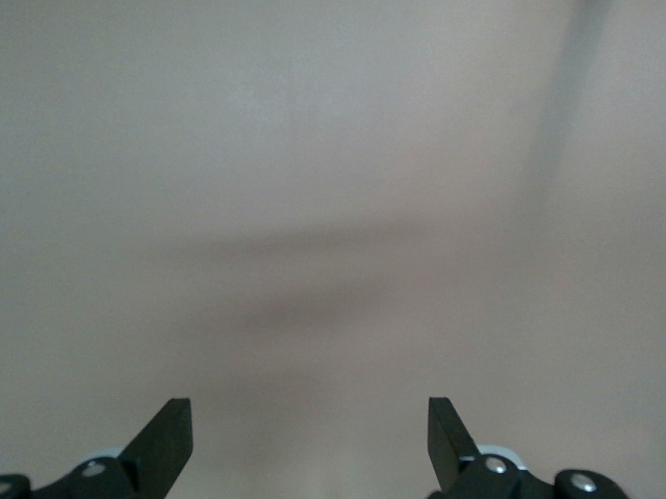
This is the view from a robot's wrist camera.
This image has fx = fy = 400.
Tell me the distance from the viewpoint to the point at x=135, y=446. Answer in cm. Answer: 11.9
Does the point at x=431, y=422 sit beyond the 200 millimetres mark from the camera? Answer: Nope.
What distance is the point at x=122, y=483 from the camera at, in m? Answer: 0.095
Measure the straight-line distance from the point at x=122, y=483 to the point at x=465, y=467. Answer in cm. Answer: 8.7
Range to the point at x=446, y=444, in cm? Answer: 12.1
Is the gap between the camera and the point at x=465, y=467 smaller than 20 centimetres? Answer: Yep.
